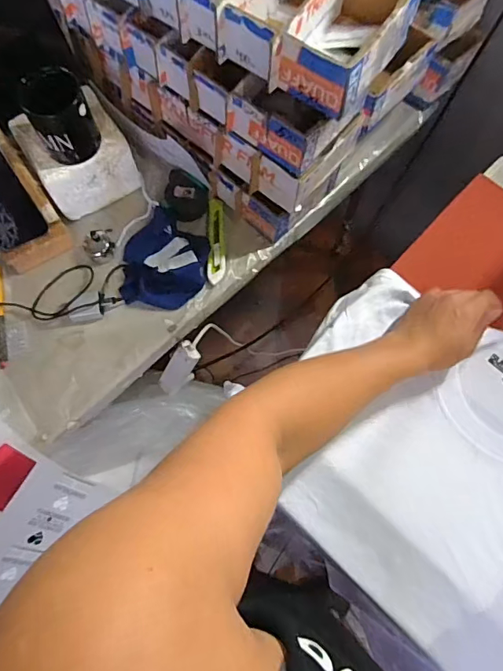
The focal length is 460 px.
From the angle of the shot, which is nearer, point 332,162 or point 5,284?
point 332,162

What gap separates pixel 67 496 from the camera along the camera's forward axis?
67.3cm

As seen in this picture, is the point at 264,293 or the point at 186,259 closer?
the point at 186,259

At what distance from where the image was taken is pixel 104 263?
0.758 metres

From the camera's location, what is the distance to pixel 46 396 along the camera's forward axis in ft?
2.291

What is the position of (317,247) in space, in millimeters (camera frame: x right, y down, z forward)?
(224, -298, 1542)

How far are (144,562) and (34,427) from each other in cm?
56.8

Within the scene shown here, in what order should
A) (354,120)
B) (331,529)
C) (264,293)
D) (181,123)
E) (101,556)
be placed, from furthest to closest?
(264,293)
(181,123)
(354,120)
(331,529)
(101,556)

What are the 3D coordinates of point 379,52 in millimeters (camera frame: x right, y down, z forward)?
(144, -320, 518)

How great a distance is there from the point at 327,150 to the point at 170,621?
1.990 feet

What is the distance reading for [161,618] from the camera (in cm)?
17.3

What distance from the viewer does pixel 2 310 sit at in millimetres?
735

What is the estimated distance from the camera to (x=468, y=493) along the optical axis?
52.5cm

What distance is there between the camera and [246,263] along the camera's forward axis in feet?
2.486

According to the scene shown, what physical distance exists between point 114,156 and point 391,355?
531 millimetres

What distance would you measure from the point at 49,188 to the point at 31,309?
7.52 inches

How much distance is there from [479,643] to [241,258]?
587 mm

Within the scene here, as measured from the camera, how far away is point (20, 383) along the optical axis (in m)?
0.704

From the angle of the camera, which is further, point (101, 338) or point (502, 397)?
point (101, 338)

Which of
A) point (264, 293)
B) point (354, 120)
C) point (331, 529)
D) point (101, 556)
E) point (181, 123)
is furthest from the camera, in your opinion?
point (264, 293)

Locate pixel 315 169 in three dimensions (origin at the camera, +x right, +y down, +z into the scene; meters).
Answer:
(0.090, -0.233, 0.641)

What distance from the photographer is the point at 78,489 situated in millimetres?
683

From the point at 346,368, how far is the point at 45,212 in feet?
1.775
